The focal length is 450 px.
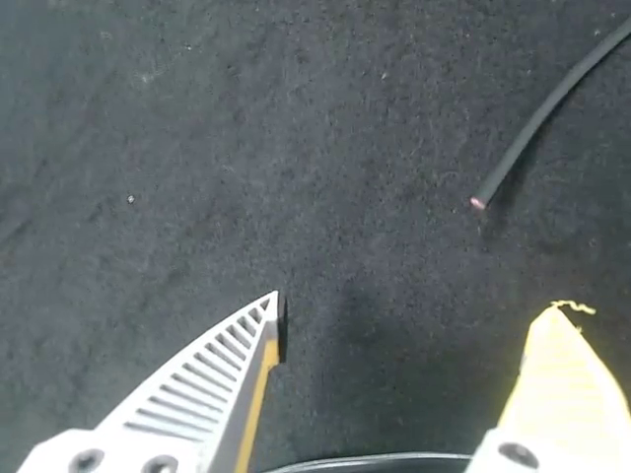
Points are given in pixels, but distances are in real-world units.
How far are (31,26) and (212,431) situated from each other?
198 mm

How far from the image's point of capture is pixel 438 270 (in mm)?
145

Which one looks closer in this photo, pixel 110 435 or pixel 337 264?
pixel 110 435

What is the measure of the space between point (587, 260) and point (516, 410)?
0.07 meters

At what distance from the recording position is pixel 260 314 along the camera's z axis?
114mm

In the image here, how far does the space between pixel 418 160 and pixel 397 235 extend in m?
0.03

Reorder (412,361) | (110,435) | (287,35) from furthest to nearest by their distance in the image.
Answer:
(287,35), (412,361), (110,435)

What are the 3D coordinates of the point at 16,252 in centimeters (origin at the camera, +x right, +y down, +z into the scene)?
(-11.2, 0.9, 17.5)

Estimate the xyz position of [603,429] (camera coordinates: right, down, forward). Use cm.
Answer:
(5.3, 3.6, 8.0)

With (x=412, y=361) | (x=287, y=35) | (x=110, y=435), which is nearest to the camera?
(x=110, y=435)

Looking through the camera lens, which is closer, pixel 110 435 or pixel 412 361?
pixel 110 435

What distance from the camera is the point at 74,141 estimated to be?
0.590ft

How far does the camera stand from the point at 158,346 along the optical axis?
0.16 m

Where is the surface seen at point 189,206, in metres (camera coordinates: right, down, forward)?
(-0.042, -0.009, 0.165)

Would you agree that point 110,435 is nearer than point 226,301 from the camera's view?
Yes

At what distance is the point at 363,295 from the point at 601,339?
7.1 cm

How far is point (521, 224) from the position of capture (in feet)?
0.47

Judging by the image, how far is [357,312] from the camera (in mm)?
147

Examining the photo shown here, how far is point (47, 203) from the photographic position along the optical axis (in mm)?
177

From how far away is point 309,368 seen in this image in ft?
0.48

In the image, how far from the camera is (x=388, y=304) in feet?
0.48

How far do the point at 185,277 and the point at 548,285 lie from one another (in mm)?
119

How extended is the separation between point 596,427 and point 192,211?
13.3cm
